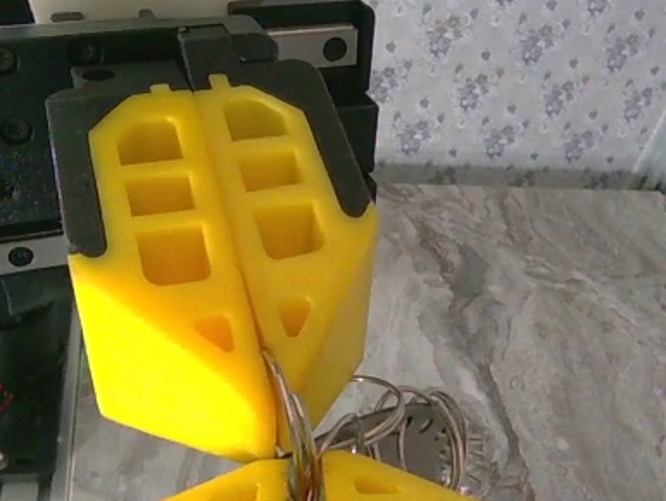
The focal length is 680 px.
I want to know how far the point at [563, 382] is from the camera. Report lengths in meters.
0.587 m.
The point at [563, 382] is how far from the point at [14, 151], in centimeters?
53.8 cm.
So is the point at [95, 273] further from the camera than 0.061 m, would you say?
Yes.
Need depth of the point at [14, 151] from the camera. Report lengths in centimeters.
13.7 cm.
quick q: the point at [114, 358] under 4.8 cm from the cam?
No.
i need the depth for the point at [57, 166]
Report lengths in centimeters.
10.8 cm.
